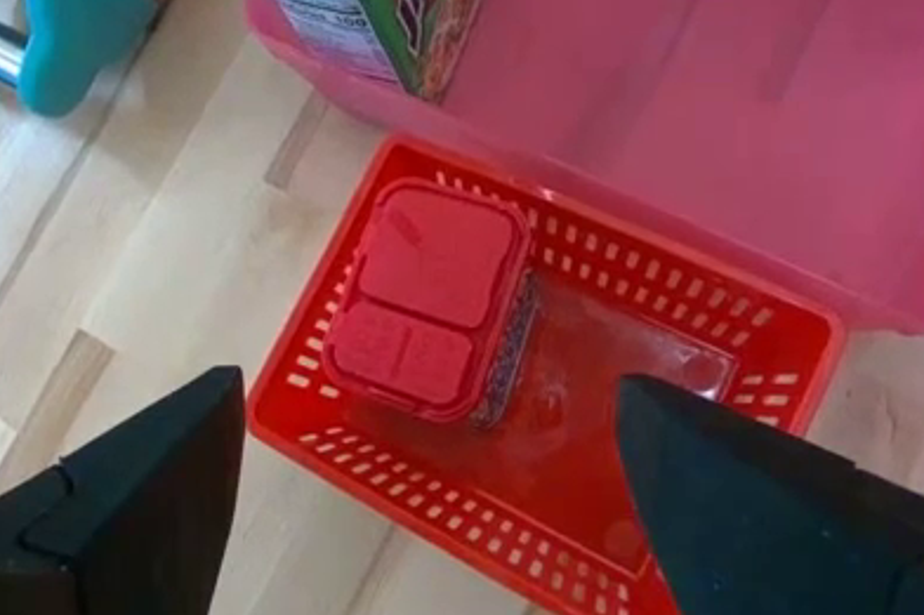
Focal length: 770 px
Operator: Which way should I slide the crop box to centre the translucent pink tray at x=788, y=60, left or right?
Robot: right
Operator: Splitting the image down the middle, would the left piece hold less or more of the translucent pink tray at x=788, y=60 than the right piece?
Robot: less
